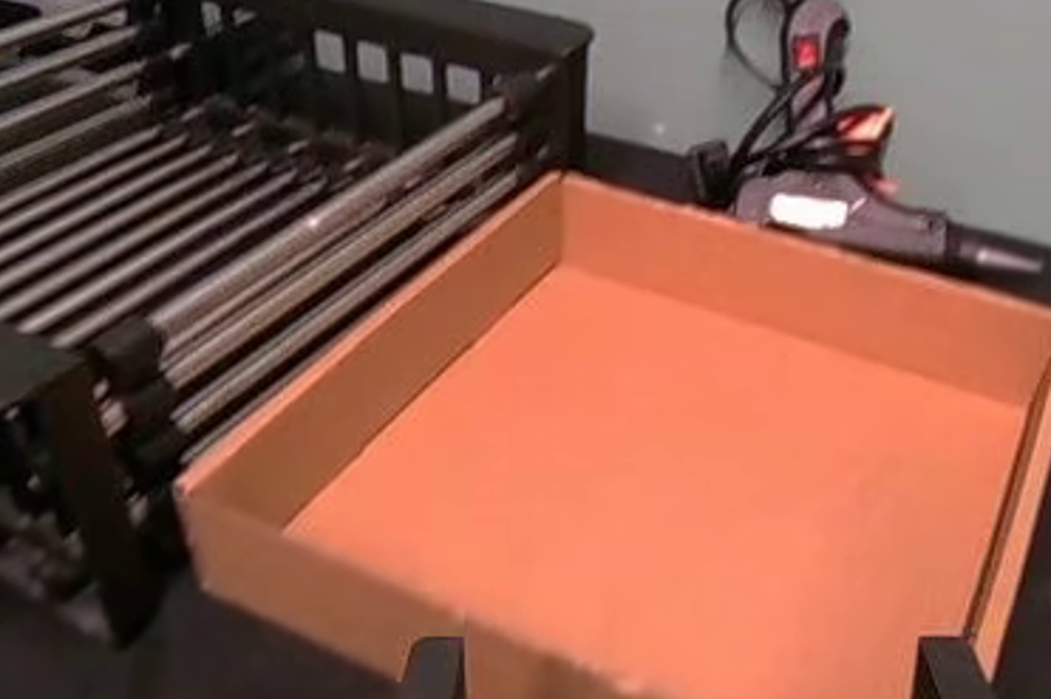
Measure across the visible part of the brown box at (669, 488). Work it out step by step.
Actual size ≈ 20.1 cm
Edge pixels: (326, 354), (1004, 620)
Size in the image = √((1004 − 326)² + (620 − 354)²) = 728 px
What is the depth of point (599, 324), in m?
0.418
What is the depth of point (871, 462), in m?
0.362
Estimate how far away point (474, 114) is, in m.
0.383
